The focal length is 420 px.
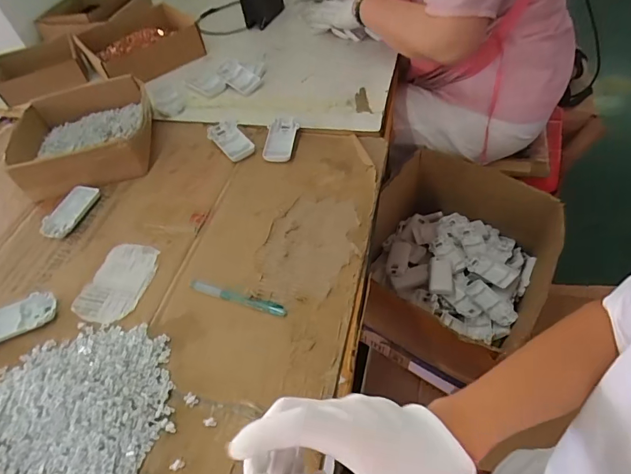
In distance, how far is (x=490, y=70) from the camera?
71.3 centimetres

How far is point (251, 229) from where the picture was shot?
1.933 ft

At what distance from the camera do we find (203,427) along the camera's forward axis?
43.0 cm

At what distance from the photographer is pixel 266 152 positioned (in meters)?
0.67

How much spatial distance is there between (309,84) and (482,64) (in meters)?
0.30

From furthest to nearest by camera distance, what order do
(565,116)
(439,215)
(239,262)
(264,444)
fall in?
1. (565,116)
2. (439,215)
3. (239,262)
4. (264,444)

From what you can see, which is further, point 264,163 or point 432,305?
point 432,305

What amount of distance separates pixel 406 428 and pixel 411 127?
2.092ft

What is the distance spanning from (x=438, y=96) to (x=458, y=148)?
105 millimetres

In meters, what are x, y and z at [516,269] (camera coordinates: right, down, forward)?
(0.369, 0.059, 0.770)

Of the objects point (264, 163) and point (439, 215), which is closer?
point (264, 163)

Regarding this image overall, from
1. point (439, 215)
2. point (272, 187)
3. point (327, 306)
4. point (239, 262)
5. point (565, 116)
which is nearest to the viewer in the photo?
point (327, 306)

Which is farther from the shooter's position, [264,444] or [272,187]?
[272,187]

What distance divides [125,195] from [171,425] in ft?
1.20

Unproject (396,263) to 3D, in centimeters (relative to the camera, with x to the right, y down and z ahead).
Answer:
(16.1, 5.2, 83.5)

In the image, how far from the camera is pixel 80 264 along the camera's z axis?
23.00 inches

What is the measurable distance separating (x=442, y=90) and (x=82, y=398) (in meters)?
0.73

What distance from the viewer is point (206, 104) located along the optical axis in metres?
0.77

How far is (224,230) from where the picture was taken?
589mm

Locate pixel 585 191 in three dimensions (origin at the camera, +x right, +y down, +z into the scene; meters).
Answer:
(1.043, -0.176, 1.614)

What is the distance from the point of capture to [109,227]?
620mm

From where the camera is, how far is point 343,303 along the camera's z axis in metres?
0.50

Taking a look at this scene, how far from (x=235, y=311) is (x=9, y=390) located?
0.25 metres
